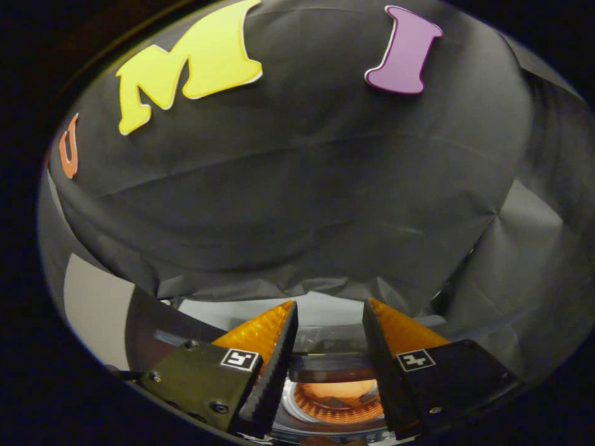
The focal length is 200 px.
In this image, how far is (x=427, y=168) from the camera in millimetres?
377

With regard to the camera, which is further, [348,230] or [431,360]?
[348,230]

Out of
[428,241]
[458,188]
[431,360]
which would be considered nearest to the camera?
[431,360]

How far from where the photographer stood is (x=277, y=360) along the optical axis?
3.09 inches

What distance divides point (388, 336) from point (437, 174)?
0.448m

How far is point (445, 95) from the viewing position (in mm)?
243

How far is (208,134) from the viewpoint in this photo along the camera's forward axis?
0.319 metres

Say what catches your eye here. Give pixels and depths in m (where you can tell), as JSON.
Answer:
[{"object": "pale panel", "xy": [97, 310]}, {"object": "black cloth wall", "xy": [305, 186], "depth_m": 0.434}]

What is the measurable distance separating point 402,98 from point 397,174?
20.4cm

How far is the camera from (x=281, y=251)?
59.9 centimetres

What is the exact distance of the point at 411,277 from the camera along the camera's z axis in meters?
0.584

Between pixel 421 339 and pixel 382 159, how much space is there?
0.399m

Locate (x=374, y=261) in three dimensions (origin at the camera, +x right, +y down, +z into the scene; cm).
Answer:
(24.1, 14.1, 59.7)

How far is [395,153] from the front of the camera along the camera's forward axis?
36.9 cm

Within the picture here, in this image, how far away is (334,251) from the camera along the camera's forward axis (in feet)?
1.948

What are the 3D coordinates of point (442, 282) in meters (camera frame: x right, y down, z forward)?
(0.485, 0.233, 0.537)

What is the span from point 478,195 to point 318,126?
1.371 feet

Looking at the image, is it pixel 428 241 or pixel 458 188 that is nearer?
pixel 458 188
